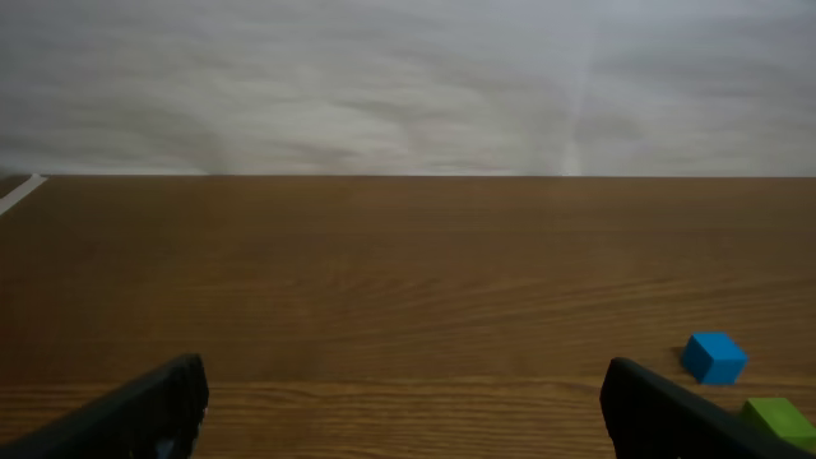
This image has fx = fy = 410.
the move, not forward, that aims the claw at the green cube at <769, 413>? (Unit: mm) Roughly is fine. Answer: Right 225 millimeters and down 144 millimeters
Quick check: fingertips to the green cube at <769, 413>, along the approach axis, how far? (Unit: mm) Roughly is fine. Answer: 123 millimeters
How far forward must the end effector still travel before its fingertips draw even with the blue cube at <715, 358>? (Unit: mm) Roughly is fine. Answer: 165 millimeters
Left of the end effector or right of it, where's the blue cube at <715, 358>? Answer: Right
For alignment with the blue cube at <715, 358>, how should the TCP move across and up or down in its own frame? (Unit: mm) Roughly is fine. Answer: Right 217 millimeters and down 139 millimeters
